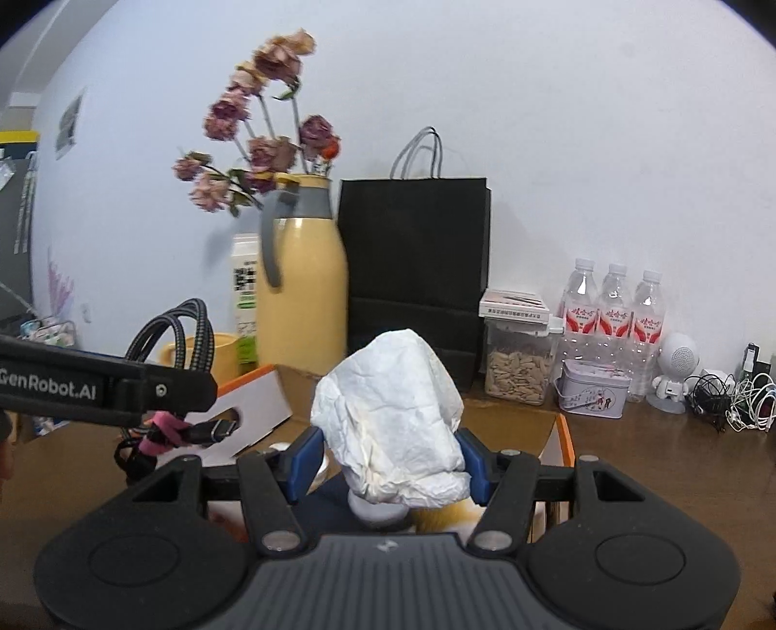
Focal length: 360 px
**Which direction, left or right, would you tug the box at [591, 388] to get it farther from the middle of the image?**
right

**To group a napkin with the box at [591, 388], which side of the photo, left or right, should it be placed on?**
right

